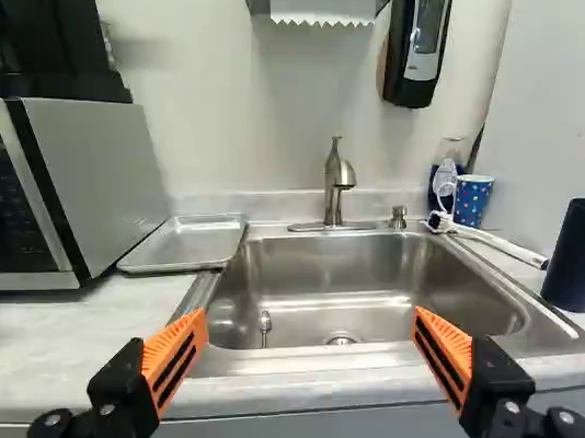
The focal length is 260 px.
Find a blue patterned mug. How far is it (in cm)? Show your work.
Pixel: (473, 188)
Endpoints: (456, 222), (469, 174)
Size in pixels = √((469 − 456)² + (222 − 174)²) = 50 px
True size ≈ 13.0 cm
Depth = focal length × true size / size in pixels = 260 × 13.0 / 50 = 67.6 cm
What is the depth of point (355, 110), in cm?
73.3
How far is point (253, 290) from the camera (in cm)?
72.2
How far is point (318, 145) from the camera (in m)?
0.768
